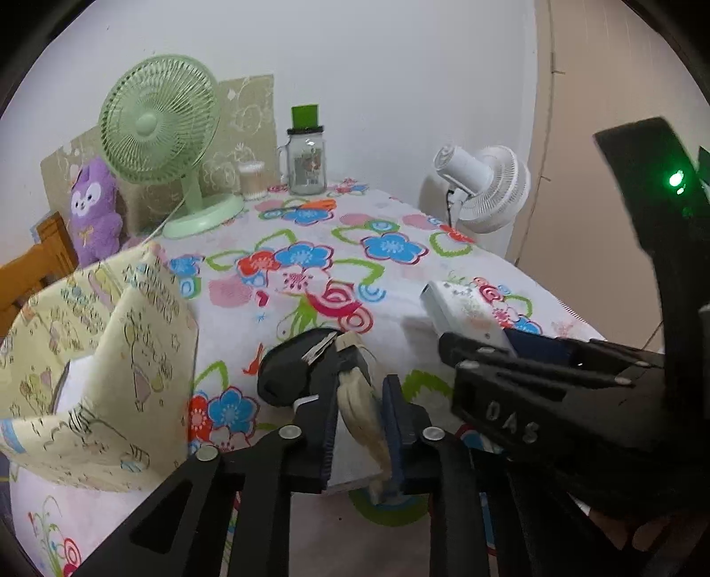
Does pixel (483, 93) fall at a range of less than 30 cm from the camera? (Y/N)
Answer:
N
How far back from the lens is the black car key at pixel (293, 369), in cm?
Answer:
17.1 cm
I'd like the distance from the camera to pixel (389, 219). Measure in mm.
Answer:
402 mm
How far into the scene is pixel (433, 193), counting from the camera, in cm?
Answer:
82.7 cm
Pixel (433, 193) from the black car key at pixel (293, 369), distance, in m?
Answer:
0.837 m
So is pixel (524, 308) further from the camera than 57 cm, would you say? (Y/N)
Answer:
N
